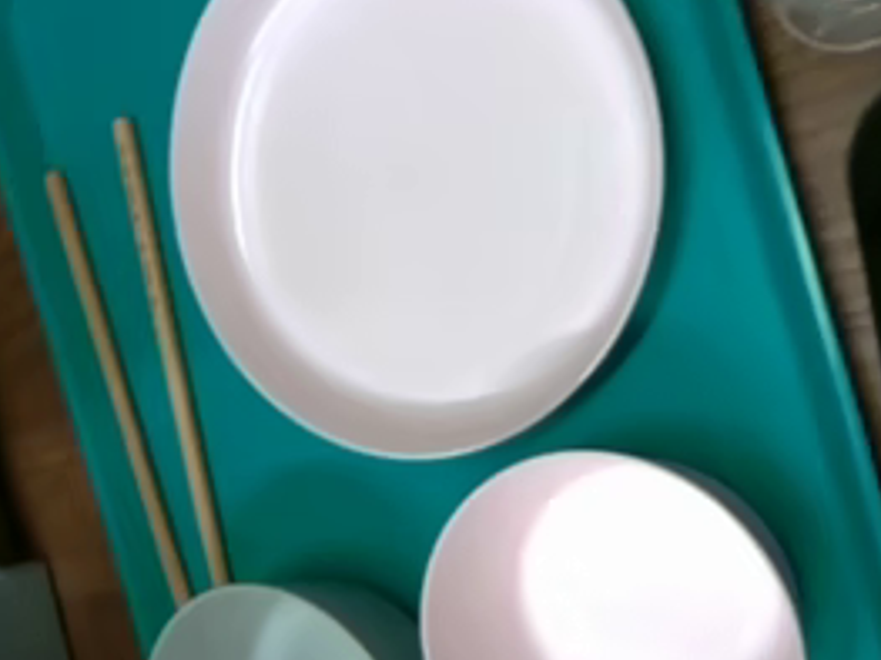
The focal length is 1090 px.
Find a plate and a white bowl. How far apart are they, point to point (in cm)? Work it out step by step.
Plate: at (413, 118), depth ≈ 36.3 cm
White bowl: at (614, 641), depth ≈ 35.5 cm
Difference in the image plane ≈ 18.5 cm
Depth difference = 36.3 - 35.5 = 0.8 cm
Straight-line distance = √(difference in the image plane² + depth difference²) = √(18.5² + 0.8²) = 18.5 cm
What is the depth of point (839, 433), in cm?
31.8
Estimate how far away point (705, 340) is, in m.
0.336
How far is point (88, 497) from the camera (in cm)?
46.3
